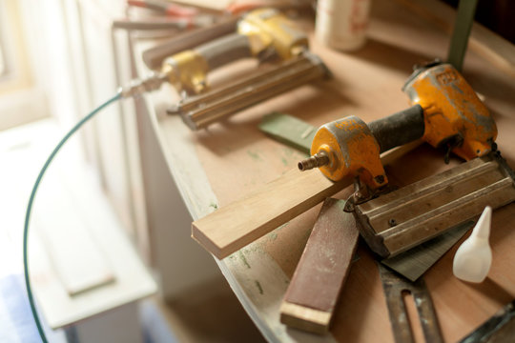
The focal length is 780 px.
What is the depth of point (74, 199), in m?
1.495
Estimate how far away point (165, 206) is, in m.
1.487
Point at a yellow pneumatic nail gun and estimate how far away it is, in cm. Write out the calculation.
Position in the image: (230, 49)
Edge pixels: (127, 92), (306, 43)
Apparent span = sqrt((306 - 127)^2 + (92 - 43)^2) = 186 px
Real span: about 26.7 cm
Distance from the camera = focal length * real span / apparent span = 780 * 26.7 / 186 = 112.0 cm
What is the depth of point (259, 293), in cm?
83.2
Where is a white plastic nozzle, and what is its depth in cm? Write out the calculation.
Position in the image: (475, 252)
Edge pixels: (465, 280), (489, 207)
Apparent span = sqrt((489 - 465)^2 + (280 - 207)^2) = 77 px
Real span: about 8.1 cm
Distance from the camera = focal length * real span / apparent span = 780 * 8.1 / 77 = 82.1 cm
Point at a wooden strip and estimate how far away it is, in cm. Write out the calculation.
Position in the image: (270, 208)
Edge pixels: (197, 240), (419, 141)
Apparent span = sqrt((419 - 197)^2 + (240 - 141)^2) = 243 px
Real span: about 27.3 cm
Distance from the camera = focal length * real span / apparent span = 780 * 27.3 / 243 = 87.6 cm
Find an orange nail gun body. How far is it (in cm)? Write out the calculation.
Position in the image: (426, 196)
Edge pixels: (348, 200), (495, 128)
Apparent span = sqrt((495 - 348)^2 + (200 - 128)^2) = 164 px
Real span: about 19.0 cm
Distance from the camera = focal length * real span / apparent span = 780 * 19.0 / 164 = 90.4 cm
